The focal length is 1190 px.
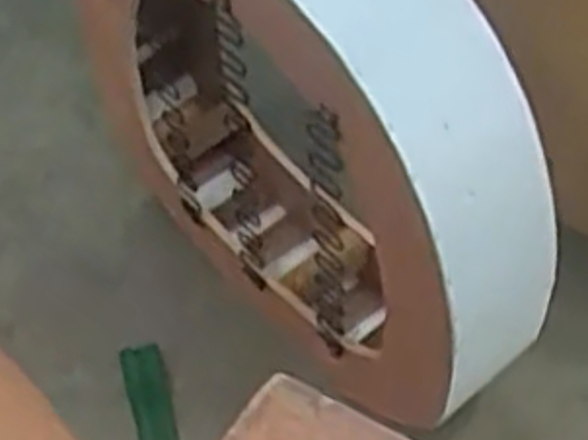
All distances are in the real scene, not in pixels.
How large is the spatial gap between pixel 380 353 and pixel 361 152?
384 mm

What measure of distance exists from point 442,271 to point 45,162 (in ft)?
3.110

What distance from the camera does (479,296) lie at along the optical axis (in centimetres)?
121.1

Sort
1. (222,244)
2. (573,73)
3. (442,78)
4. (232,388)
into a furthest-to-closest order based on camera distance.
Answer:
(232,388)
(222,244)
(573,73)
(442,78)

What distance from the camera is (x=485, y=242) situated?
1.127m

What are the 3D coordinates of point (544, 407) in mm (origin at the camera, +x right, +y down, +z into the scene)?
(326, 245, 1563)

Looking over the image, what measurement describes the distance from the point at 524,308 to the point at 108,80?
66.2 centimetres

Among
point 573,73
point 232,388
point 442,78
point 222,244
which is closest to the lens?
point 442,78

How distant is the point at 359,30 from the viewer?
1052 millimetres

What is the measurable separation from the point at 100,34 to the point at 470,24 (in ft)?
1.923

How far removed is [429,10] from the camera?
3.539ft

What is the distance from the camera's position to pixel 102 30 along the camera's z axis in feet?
4.899

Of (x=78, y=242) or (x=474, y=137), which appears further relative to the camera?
(x=78, y=242)

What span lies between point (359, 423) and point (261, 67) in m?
0.578

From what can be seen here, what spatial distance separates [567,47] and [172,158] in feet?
1.764

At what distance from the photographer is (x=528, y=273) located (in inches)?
45.14

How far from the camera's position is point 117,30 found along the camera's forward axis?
4.751 feet

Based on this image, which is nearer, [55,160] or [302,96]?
[302,96]

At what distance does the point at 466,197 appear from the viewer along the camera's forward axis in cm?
108.9

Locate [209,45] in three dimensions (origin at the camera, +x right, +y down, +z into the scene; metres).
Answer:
(-0.117, -0.242, 1.642)

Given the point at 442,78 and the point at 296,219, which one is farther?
the point at 296,219

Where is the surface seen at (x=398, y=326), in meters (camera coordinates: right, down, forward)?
(0.118, 0.120, 1.358)

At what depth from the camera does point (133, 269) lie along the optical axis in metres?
1.861
